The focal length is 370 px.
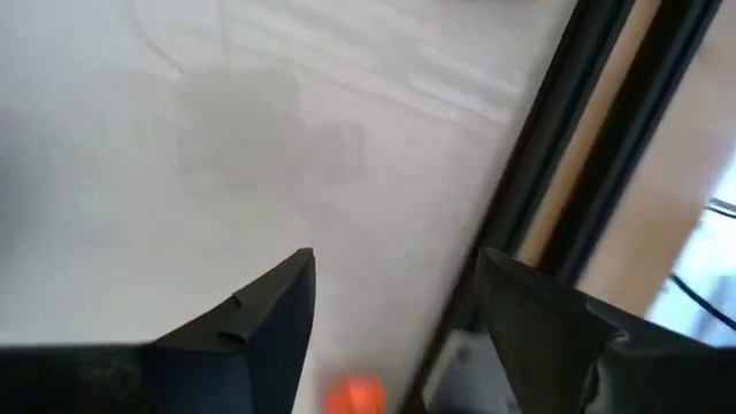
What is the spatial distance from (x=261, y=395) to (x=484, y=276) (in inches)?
2.58

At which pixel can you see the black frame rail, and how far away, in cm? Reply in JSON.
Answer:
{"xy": [608, 161], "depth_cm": 23.7}

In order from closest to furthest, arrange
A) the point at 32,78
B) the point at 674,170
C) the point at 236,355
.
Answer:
1. the point at 236,355
2. the point at 32,78
3. the point at 674,170

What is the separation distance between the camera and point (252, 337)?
0.060 m

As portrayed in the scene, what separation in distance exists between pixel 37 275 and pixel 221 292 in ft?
0.268

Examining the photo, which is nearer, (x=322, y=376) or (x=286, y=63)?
(x=286, y=63)

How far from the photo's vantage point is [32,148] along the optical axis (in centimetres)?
16.0

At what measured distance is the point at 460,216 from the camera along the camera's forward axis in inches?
8.96

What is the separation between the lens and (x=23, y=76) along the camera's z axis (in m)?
0.152

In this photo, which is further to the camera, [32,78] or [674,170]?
[674,170]

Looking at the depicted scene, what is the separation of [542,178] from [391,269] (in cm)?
10.4

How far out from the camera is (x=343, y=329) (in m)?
0.228

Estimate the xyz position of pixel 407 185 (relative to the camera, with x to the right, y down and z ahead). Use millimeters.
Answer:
(23, -12, 213)

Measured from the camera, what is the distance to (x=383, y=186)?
209mm

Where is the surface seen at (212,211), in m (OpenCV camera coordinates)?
(-0.077, 0.002, 0.187)

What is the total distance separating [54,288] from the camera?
17.7 cm

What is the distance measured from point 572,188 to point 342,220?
0.500 feet

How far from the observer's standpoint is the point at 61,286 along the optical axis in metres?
0.178
